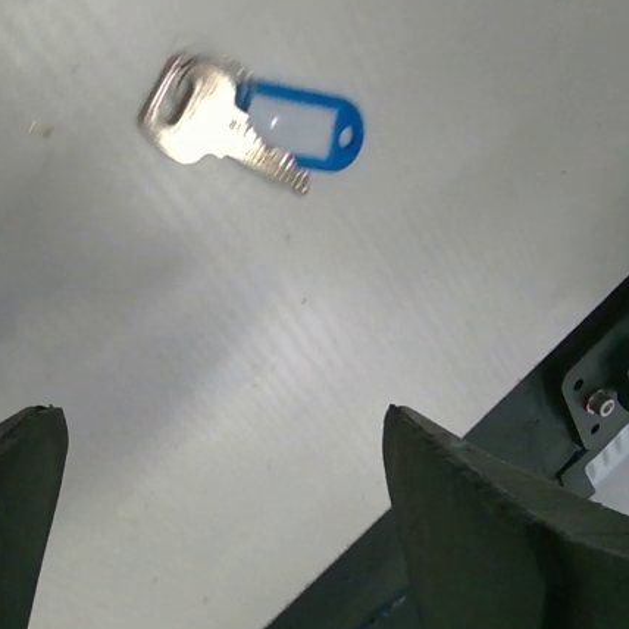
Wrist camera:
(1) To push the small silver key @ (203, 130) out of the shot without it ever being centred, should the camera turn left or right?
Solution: right
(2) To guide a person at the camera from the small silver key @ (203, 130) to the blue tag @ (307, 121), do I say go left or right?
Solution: right
